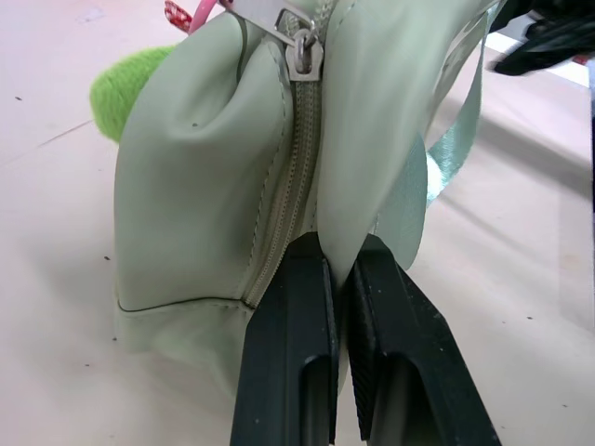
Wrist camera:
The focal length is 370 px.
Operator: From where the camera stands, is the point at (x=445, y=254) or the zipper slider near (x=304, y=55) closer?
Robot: The zipper slider near (x=304, y=55), I think.
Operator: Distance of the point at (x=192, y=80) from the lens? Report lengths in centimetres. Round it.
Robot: That's 9 cm.
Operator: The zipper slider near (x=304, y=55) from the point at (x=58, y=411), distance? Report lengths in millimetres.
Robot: About 170 mm apart.
